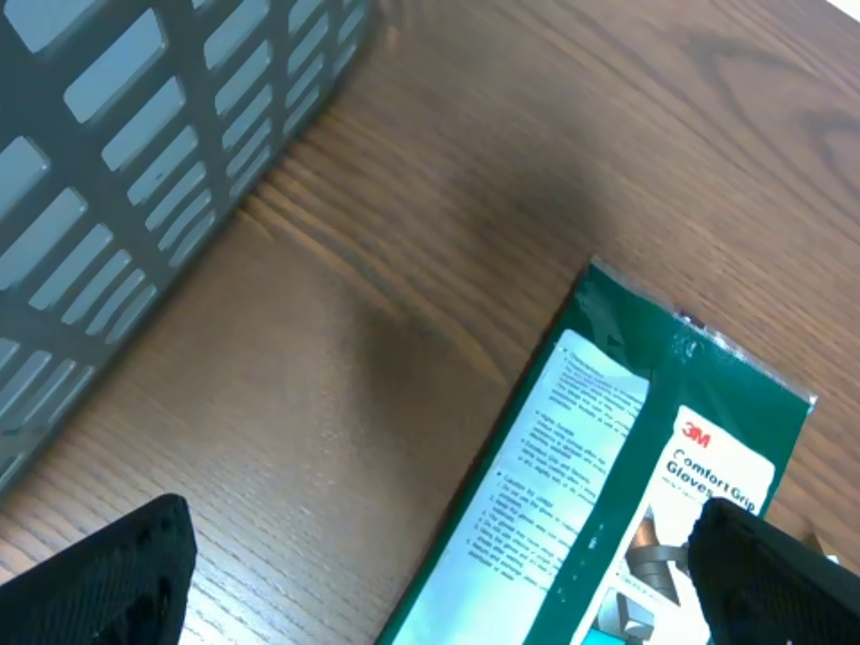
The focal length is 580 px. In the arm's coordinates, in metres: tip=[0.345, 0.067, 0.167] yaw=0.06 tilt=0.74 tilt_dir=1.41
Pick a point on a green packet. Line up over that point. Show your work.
Green packet: pixel (653, 421)
Spot straight below the gripper: (357, 497)
Offset right in the image ≈ 0.140 m
Offset up in the image ≈ 0.037 m
Image right, in the arm's axes = (cos(yaw), sin(yaw)) = (cos(0.06), sin(0.06)) = (0.998, 0.060)
Image up, in the arm's axes = (-sin(yaw), cos(yaw)) = (-0.060, 0.998)
Move = offset right · image right + offset up · image up = 0.140 · (0.998, 0.060) + 0.037 · (-0.060, 0.998) = (0.138, 0.045) m
Target = tip + move = (0.345, 0.067) + (0.138, 0.045) = (0.483, 0.112) m
Length of the move = √(0.138² + 0.045²) = 0.145 m
Lined up before moving (within 0.02 m)? 0.145 ≥ 0.02, so no
